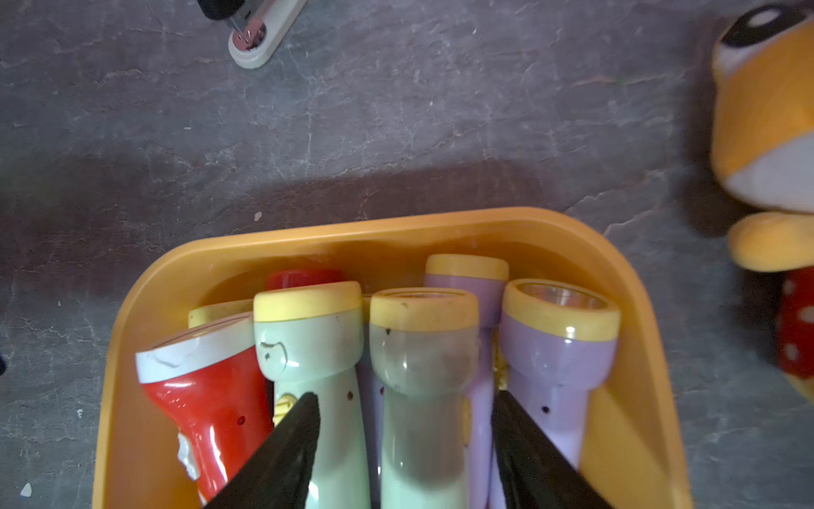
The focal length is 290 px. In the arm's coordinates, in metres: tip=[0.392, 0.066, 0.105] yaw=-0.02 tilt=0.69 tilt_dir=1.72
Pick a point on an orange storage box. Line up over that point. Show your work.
Orange storage box: pixel (634, 463)
Going straight down, the gripper lands at: (407, 403)
Offset right in the picture: about 0.090 m
Offset up in the picture: about -0.024 m
Picture right, in the arm's axes = (cos(yaw), sin(yaw)) = (cos(-0.02), sin(-0.02)) = (1.000, -0.020)
Picture up, in the arm's axes = (-sin(yaw), cos(yaw)) = (0.020, 1.000)
Move = offset right * picture right + offset up * picture up = 0.090 * (1.000, -0.020) + (-0.024) * (0.020, 1.000) = (0.090, -0.026) m
Goal = tip + move = (0.392, 0.066) + (0.090, -0.026) = (0.482, 0.040) m
Distance to move = sqrt(0.090^2 + (-0.026)^2) = 0.094 m
Lined up to begin with (within 0.02 m)? 0.094 >= 0.02, so no
